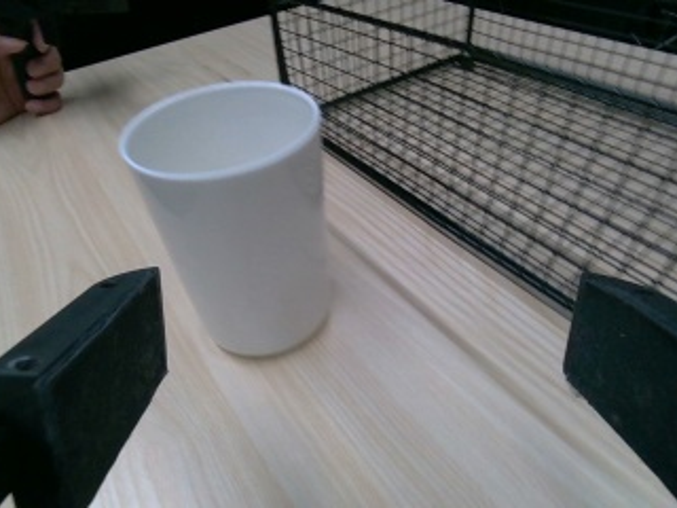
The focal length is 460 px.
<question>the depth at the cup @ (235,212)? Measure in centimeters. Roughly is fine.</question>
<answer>15 cm</answer>
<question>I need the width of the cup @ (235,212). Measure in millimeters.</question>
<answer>63 mm</answer>
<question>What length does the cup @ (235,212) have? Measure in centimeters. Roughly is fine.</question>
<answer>12 cm</answer>
